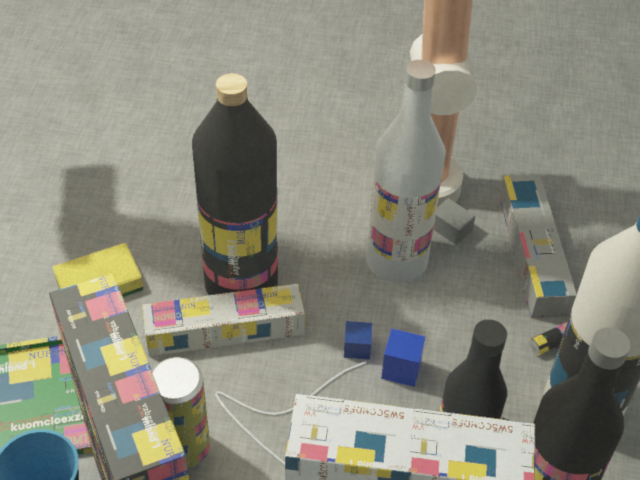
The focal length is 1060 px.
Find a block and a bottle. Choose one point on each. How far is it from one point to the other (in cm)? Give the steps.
Block: pixel (403, 357), depth ≈ 115.2 cm
Bottle: pixel (236, 192), depth ≈ 109.4 cm
Gap across the image ≈ 24.9 cm
Depth gap = 115.2 - 109.4 = 5.8 cm
Distance = sqrt(gap across the image^2 + depth gap^2) = sqrt(24.9^2 + 5.8^2) = 25.6 cm
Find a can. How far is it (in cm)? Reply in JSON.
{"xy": [185, 405], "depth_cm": 101.9}
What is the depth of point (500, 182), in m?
1.394
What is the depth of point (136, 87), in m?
1.497
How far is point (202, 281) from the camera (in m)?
1.274
